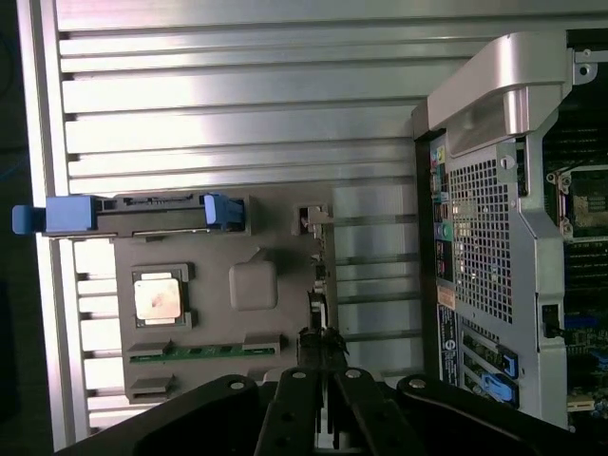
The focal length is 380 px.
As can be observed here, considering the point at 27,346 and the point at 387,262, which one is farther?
the point at 27,346

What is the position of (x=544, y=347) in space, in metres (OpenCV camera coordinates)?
(0.142, 0.068, 0.218)

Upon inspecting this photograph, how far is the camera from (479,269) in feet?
0.93

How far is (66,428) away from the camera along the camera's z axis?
0.38m

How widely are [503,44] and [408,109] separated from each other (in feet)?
0.53

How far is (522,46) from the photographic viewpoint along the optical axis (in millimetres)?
213

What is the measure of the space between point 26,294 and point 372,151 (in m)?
1.36

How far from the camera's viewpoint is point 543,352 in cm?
21.8

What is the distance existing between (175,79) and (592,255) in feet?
1.49

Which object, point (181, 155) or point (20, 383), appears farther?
point (20, 383)

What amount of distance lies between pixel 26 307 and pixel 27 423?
0.39 m

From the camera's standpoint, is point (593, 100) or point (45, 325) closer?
point (593, 100)

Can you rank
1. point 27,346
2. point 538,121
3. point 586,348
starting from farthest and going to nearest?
1. point 27,346
2. point 586,348
3. point 538,121

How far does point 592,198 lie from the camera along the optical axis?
367mm

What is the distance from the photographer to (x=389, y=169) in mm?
379

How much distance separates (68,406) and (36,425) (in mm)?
1187

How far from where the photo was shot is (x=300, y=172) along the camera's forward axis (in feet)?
1.24

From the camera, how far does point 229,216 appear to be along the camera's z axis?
269 mm

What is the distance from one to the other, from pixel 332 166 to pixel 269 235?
9.3 centimetres

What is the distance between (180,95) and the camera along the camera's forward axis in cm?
37.3

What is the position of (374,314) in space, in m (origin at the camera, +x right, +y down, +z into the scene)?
(0.073, 0.085, 0.384)

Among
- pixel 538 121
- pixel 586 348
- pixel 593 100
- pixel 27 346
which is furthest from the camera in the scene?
pixel 27 346

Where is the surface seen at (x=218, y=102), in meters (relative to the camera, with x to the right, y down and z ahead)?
(-0.085, -0.131, 0.374)
